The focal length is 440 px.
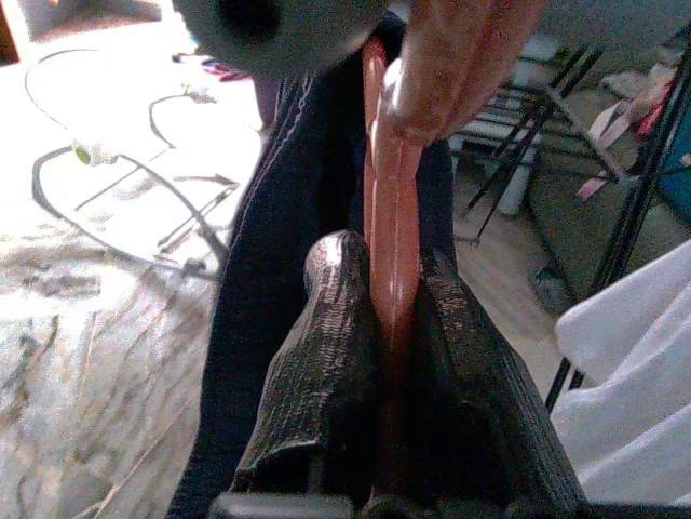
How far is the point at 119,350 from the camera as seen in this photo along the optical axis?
0.913m

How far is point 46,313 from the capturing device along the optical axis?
94.8cm

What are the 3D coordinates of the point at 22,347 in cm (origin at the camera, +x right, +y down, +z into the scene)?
(-65.5, 18.7, 88.4)

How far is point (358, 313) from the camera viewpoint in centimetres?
6.6

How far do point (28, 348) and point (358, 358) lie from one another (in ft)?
3.479

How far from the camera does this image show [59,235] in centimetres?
111.1

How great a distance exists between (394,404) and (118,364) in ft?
3.187

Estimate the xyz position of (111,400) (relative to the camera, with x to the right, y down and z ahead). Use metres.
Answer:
(-0.450, 0.278, 0.839)

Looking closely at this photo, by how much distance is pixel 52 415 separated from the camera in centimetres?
80.2

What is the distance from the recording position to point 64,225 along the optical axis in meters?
1.138

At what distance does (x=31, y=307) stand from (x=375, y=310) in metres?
1.122

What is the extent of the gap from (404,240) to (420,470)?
3.5 centimetres

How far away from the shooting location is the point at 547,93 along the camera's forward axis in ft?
3.129

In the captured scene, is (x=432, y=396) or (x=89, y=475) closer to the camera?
(x=432, y=396)

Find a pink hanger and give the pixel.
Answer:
[395,205]

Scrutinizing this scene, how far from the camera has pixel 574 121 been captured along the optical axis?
2.796 ft

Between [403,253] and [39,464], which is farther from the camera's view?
[39,464]

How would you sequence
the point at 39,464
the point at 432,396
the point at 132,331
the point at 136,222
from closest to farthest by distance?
the point at 432,396 → the point at 39,464 → the point at 132,331 → the point at 136,222
